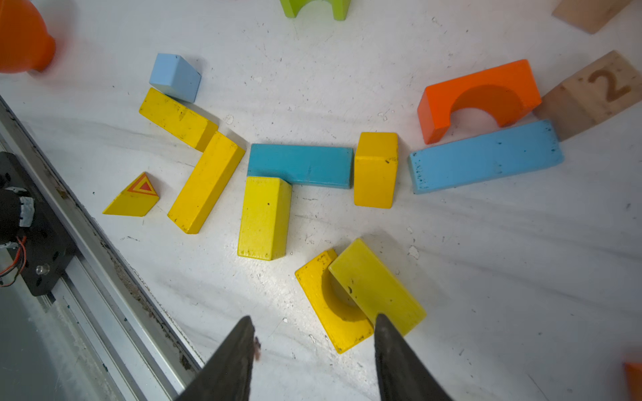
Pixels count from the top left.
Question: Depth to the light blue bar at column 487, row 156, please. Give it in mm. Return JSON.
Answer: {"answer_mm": 151}

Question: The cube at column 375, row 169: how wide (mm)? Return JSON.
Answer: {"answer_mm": 30}

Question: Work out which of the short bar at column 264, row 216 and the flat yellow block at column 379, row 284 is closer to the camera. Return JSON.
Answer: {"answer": "flat yellow block"}

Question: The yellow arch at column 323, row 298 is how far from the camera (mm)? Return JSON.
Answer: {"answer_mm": 155}

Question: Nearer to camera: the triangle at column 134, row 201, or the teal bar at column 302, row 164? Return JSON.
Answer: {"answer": "teal bar"}

